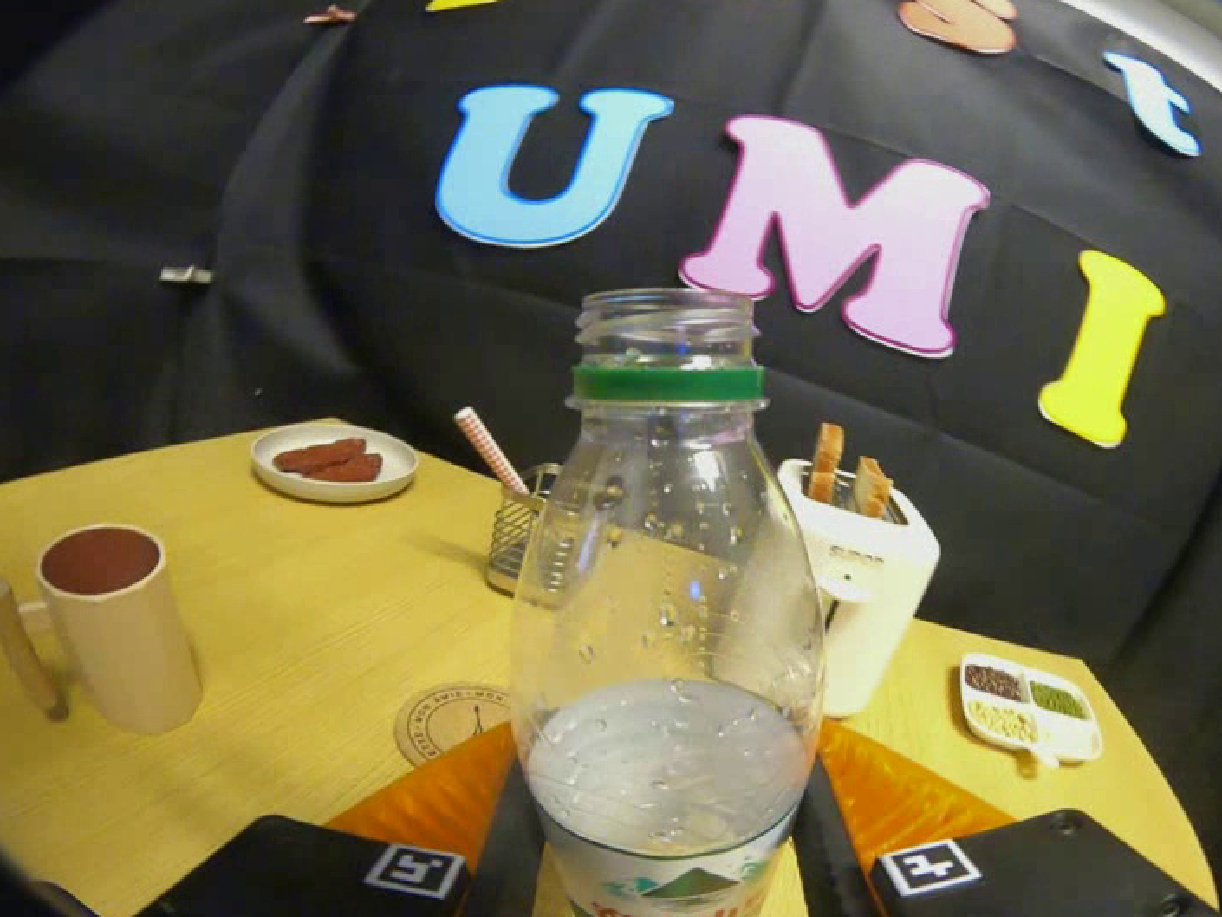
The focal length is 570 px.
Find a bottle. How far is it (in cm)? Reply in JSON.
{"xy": [666, 628], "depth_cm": 8.9}
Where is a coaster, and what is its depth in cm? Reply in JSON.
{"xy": [458, 709], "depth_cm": 30.5}
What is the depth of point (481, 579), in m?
0.489
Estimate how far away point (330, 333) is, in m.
0.771
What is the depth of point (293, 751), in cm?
21.8
